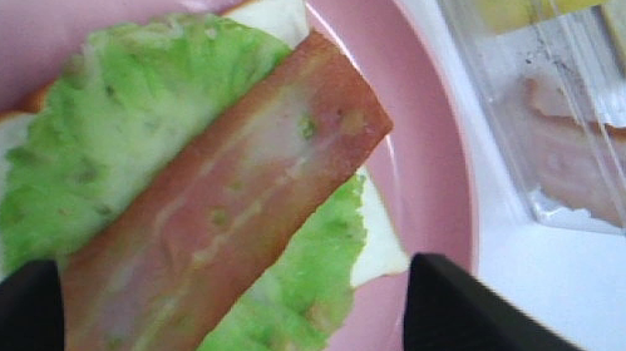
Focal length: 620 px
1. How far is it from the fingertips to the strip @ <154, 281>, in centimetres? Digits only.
5.3
